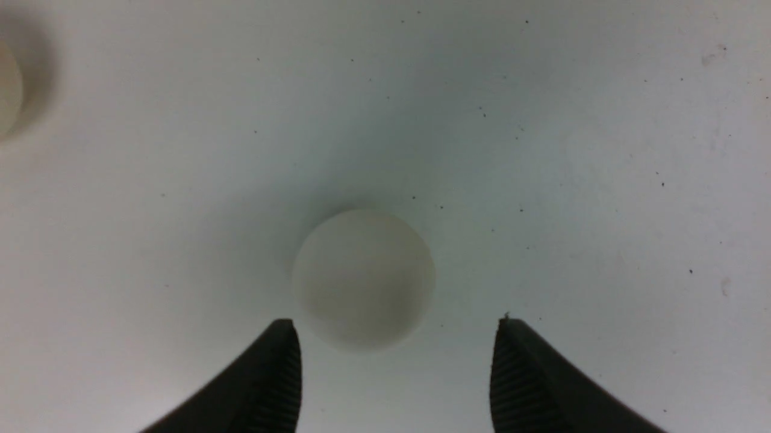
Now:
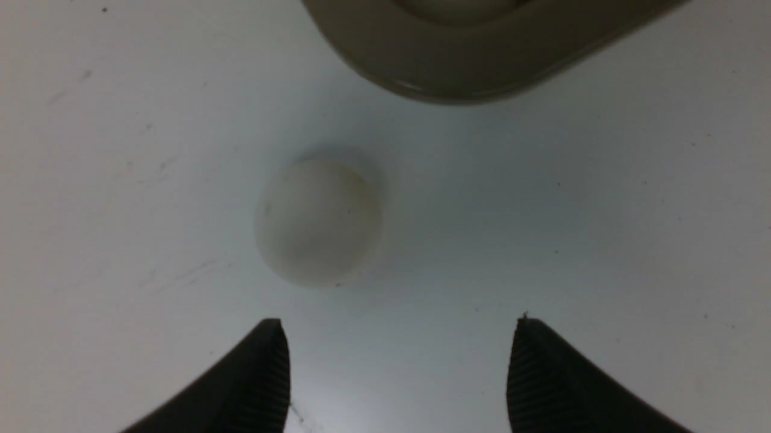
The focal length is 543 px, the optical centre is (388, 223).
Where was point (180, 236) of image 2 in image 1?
out of view
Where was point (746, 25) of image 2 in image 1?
out of view
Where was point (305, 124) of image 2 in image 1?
out of view
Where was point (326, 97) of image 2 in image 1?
out of view
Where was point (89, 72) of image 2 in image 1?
out of view
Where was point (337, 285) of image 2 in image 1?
out of view
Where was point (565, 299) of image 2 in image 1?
[261, 181]
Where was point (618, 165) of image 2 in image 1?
[321, 44]
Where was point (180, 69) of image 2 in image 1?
out of view
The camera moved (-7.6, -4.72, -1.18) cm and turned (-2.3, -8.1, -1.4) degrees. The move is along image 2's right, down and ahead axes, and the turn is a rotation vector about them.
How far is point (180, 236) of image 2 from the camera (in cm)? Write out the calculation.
Match in image 1: out of view, so can't triangulate
Depth ≈ 18.9 cm
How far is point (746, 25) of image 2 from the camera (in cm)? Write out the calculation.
Match in image 1: out of view, so can't triangulate
Depth ≈ 19.7 cm
